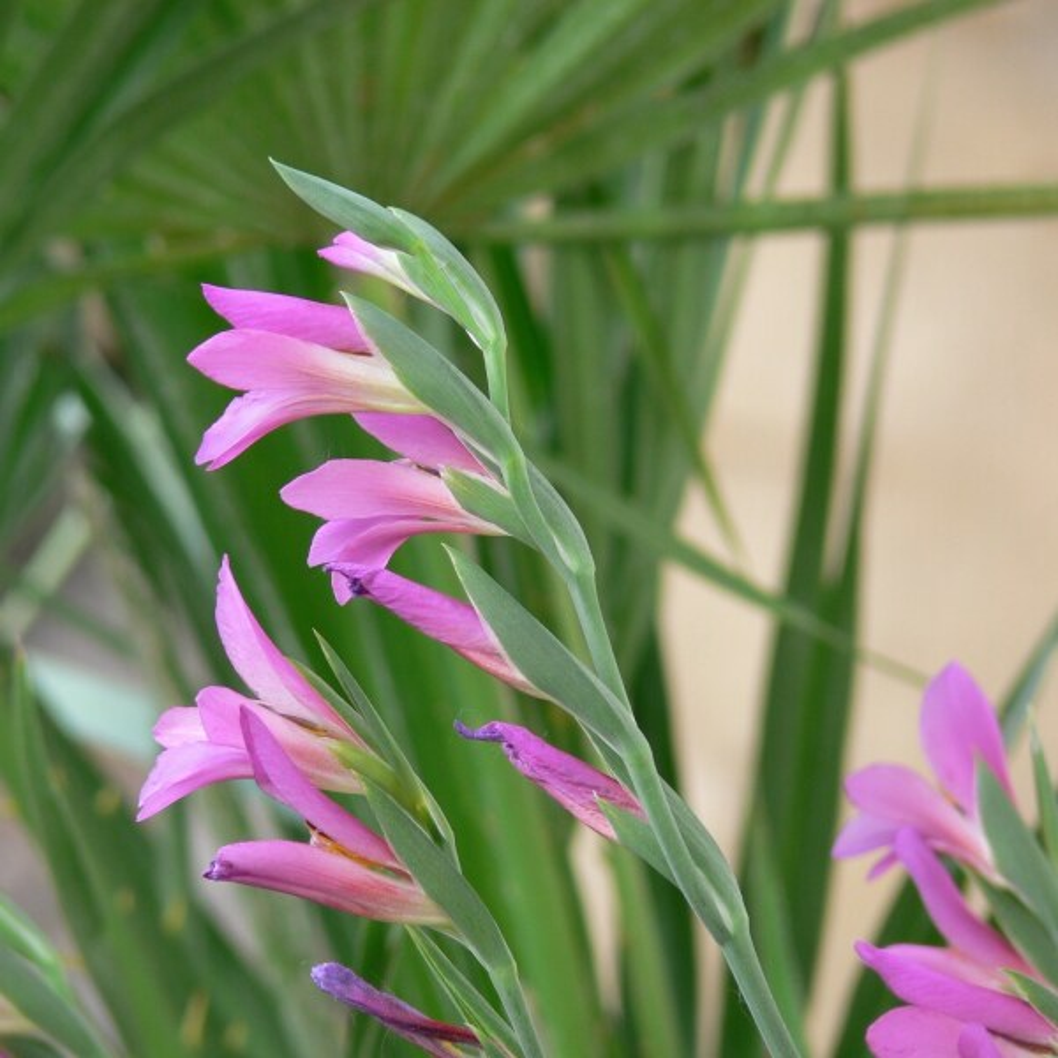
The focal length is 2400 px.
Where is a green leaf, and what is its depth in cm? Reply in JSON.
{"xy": [542, 655], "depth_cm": 35.9}
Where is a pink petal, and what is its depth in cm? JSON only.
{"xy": [323, 880], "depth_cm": 39.0}
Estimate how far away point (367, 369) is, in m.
0.389
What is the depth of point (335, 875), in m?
0.392
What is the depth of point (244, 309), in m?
0.383
